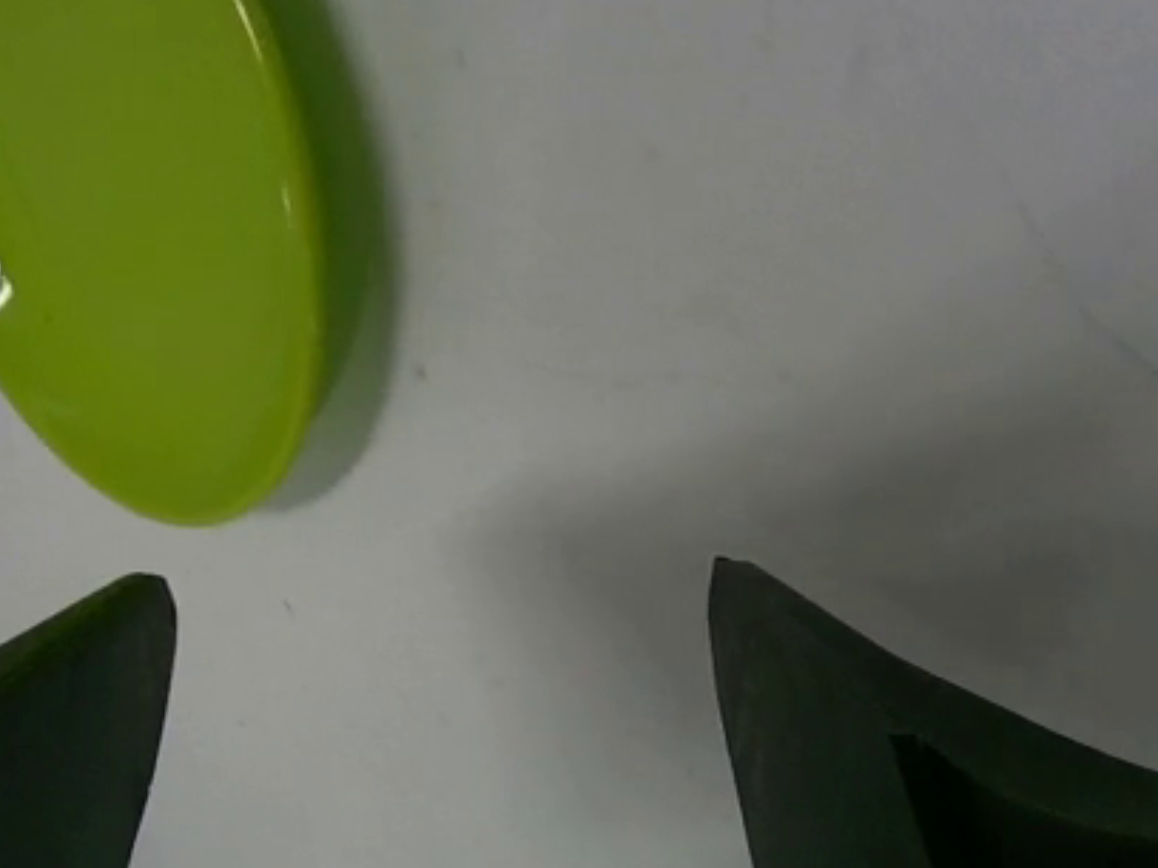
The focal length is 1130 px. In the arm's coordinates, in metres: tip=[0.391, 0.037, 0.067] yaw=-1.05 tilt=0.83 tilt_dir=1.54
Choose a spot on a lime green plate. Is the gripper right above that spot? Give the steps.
Lime green plate: at (72, 81)
Spot straight below the gripper: (615, 485)
Offset right in the picture ≈ -0.124 m
Offset up in the picture ≈ 0.049 m
Picture right, in the arm's axes = (cos(yaw), sin(yaw)) = (cos(-1.05), sin(-1.05)) = (0.498, -0.867)
Picture up, in the arm's axes = (-sin(yaw), cos(yaw)) = (0.867, 0.498)
Move = offset right × picture right + offset up × picture up = -0.124 × (0.498, -0.867) + 0.049 × (0.867, 0.498) = (-0.019, 0.132) m
New position = tip + move = (0.391, 0.037) + (-0.019, 0.132) = (0.372, 0.169) m
Distance to move = √((-0.019)² + 0.132²) = 0.133 m
Lined up (within 0.02 m)? 0.133 ≥ 0.02, so no
